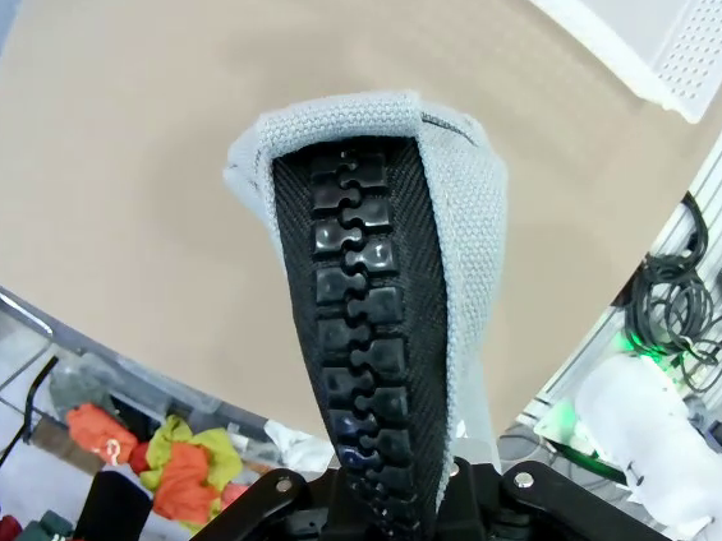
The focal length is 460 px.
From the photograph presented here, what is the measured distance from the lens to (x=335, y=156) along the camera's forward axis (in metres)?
0.072

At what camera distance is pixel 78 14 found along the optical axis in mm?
273

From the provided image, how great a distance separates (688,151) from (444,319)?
413 millimetres

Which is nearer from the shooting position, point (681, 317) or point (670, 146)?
point (670, 146)

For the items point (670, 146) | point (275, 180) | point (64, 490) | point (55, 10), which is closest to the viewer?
point (275, 180)

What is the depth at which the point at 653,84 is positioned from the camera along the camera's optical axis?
26.4 cm

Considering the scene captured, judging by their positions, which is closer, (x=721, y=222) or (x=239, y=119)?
(x=239, y=119)

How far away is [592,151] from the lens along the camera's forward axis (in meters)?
0.343

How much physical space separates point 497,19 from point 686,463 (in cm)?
50.8

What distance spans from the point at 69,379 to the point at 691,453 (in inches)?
66.58

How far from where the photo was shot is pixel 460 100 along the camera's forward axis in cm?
32.4

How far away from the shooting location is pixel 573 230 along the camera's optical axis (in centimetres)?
37.1

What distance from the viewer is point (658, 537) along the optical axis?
70 mm

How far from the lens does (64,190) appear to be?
0.329 m

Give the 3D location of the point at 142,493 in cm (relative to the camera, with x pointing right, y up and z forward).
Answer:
(-74.8, -74.7, 132.6)

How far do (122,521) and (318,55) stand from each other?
1.425 meters

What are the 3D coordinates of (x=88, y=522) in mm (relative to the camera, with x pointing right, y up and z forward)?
(-789, -711, 1027)

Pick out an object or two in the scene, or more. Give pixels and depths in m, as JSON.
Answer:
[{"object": "pouch", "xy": [467, 206], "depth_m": 0.079}]
